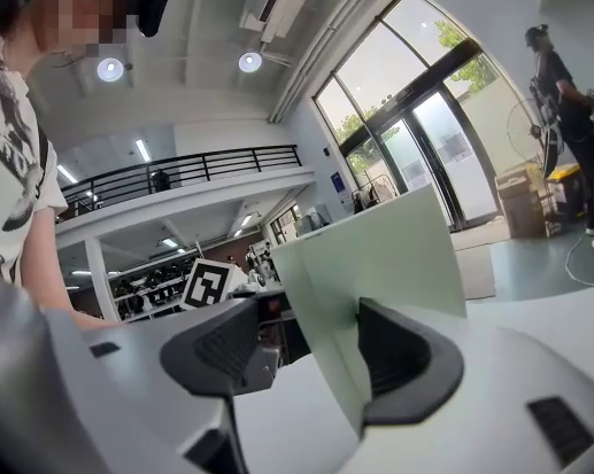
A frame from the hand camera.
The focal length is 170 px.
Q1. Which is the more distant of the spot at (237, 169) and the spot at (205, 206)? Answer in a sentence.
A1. My answer is the spot at (237, 169).

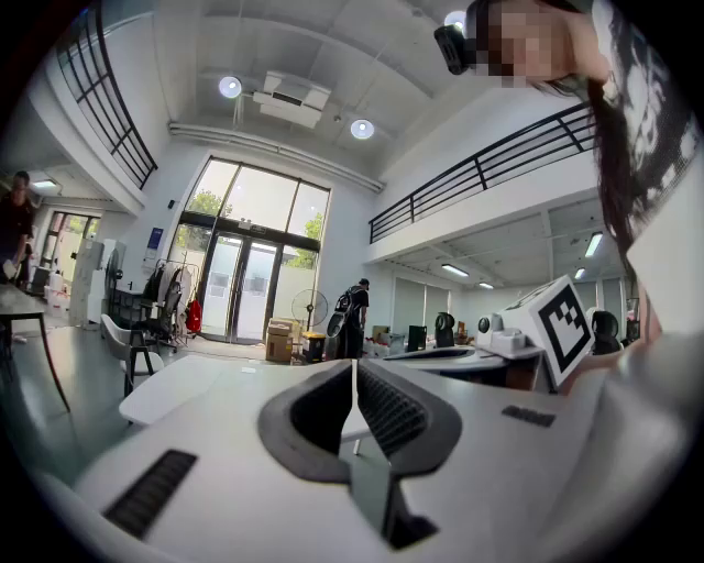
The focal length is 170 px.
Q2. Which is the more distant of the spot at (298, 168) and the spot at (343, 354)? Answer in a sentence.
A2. My answer is the spot at (298, 168).

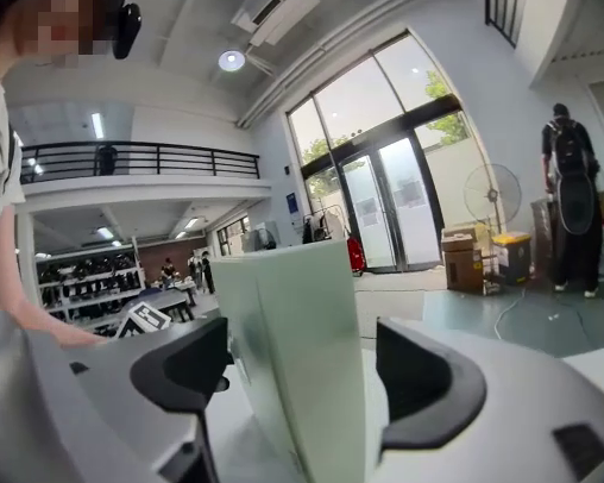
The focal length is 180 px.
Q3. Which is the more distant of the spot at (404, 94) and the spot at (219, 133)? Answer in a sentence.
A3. My answer is the spot at (219, 133).

